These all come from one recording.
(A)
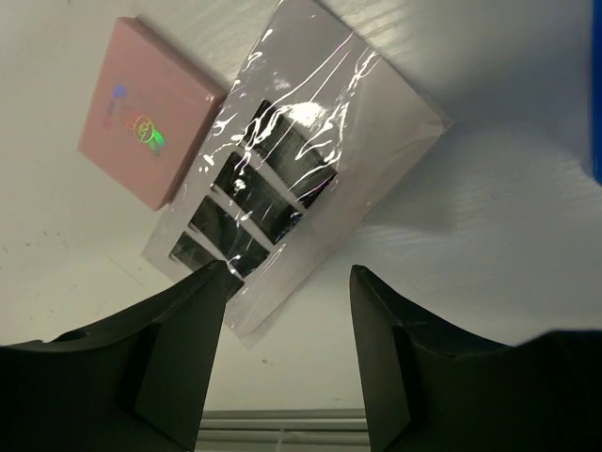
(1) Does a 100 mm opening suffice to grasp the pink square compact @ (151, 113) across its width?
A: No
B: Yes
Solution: B: Yes
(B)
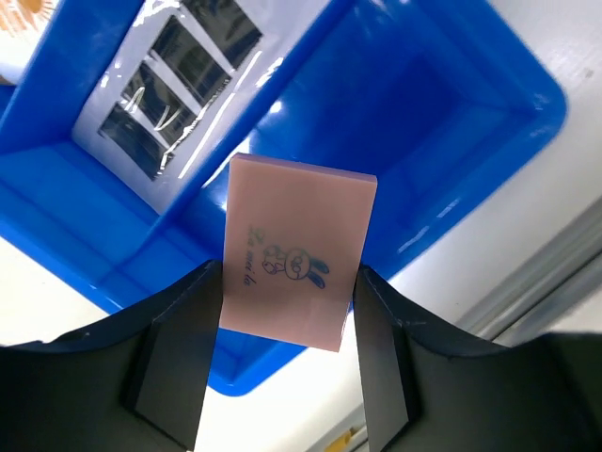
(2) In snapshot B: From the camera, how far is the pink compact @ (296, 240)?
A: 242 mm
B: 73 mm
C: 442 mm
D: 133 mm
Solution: D: 133 mm
